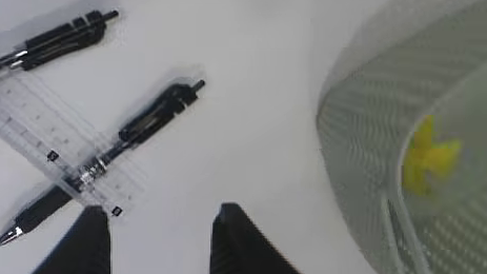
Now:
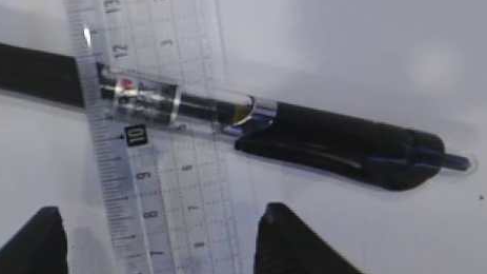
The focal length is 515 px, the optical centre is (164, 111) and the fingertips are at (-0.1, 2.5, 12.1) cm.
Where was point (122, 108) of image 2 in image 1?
out of view
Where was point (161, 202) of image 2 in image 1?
[9, 111]
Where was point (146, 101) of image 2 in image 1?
out of view
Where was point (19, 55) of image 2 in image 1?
out of view
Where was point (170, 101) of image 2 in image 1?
out of view
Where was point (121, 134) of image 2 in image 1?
out of view
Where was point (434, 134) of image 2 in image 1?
[94, 10]
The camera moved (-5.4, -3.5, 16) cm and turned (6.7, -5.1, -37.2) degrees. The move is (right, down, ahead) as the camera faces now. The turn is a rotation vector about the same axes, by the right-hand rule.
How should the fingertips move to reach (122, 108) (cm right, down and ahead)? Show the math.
In image 1: out of view, so can't triangulate
Depth ≈ 12.3 cm
Right of the camera = (x - centre x) * depth / focal length = (122 - 164) * 12.3 / 515 = -1.0 cm
Down from the camera = (y - centre y) * depth / focal length = (108 - 111) * 12.3 / 515 = -0.1 cm
From the fingertips = (right, down, depth) - fingertips = (-1.0, -0.1, 12.3) - (-0.1, 2.5, 12.1) = (-0.9, -2.6, 0.2) cm
Between the fingers? no
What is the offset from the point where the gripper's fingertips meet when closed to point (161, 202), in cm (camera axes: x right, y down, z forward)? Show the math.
In image 1: (9, 111)
Lens distortion: small
With the camera's turn undone = (9, 111) rotated by (-6.7, 5.1, 37.2) degrees = (67, 89)
Disparity in y = 89 - 202 = -113 px
Pixels from centre = 89 - 111 = -22 px
Depth = (focal length * move down - pixels from centre * move ahead) / disparity = (515 * (-3.5) - (-22) * 16) / (-113) = (-1802.5 - (-352)) / (-113) = -1450.5 / (-113) = 12.8 cm
Right of the camera = (x - centre x) * depth / focal length = (161 - 164) * 12.8 / 515 = -0.1 cm
Down from the camera = (y - centre y) * depth / focal length = (202 - 111) * 12.8 / 515 = 2.3 cm
From the fingertips = (right, down, depth) - fingertips = (-0.1, 2.3, 12.8) - (-0.1, 2.5, 12.1) = (0.0, -0.2, 0.7) cm
Between the fingers? maybe
